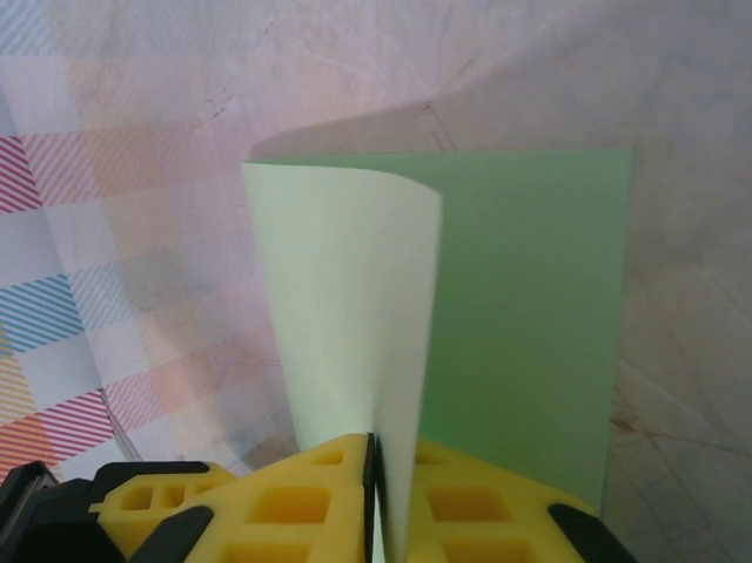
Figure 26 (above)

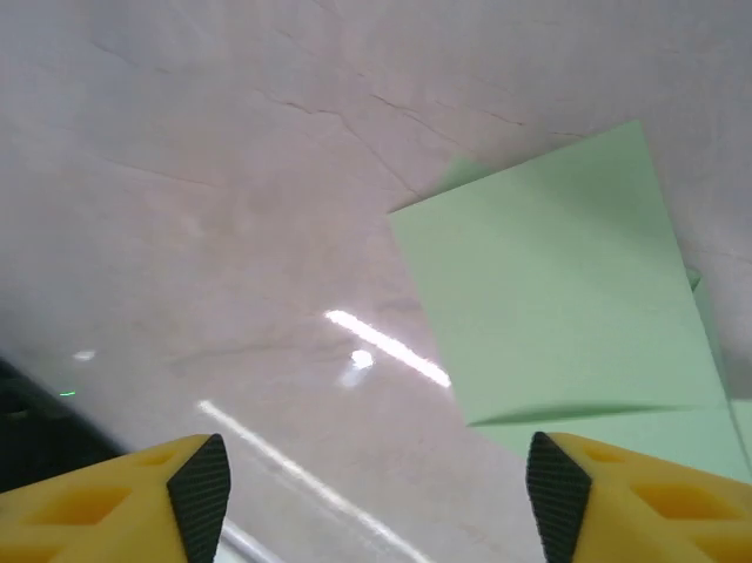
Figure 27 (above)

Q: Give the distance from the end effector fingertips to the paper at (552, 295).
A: Roughly 11.7 cm
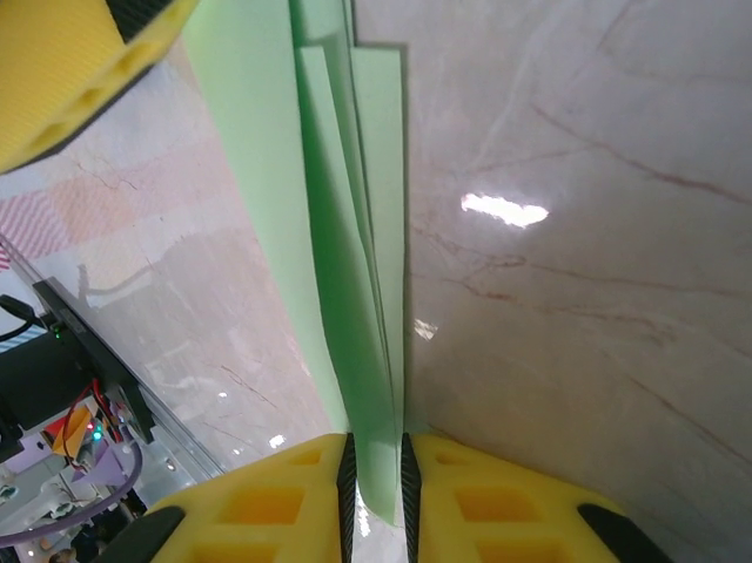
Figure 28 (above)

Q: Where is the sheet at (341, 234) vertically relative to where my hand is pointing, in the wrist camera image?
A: 4.5 cm up
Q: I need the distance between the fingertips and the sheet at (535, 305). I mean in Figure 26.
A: Roughly 4.5 cm
